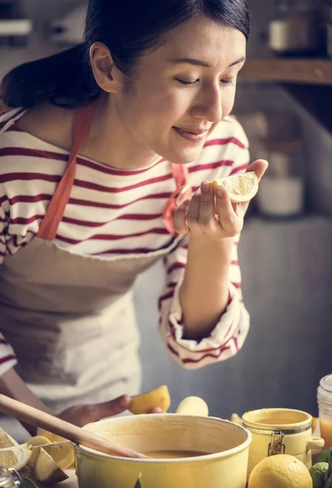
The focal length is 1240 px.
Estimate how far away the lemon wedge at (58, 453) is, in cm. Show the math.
Edge pixels: (41, 447), (73, 447)
True span ≈ 3.6 cm
Apparent span = 73 − 41 = 32 px
Depth = focal length × true span / apparent span = 1240 × 3.6 / 32 = 139.5 cm
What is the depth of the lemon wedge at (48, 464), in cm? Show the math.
Edge pixels: (39, 447), (66, 479)
True span ≈ 4.4 cm
Apparent span = √((66 − 39)² + (479 − 447)²) = 42 px
Depth = focal length × true span / apparent span = 1240 × 4.4 / 42 = 129.9 cm
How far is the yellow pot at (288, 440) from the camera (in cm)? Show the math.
Edge pixels: (250, 443), (324, 443)
True span ≈ 8.0 cm
Apparent span = 324 − 250 = 74 px
Depth = focal length × true span / apparent span = 1240 × 8.0 / 74 = 134.1 cm
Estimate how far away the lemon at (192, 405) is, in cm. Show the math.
Edge pixels: (176, 408), (208, 411)
True span ≈ 3.8 cm
Apparent span = √((208 − 176)² + (411 − 408)²) = 32 px
Depth = focal length × true span / apparent span = 1240 × 3.8 / 32 = 147.2 cm
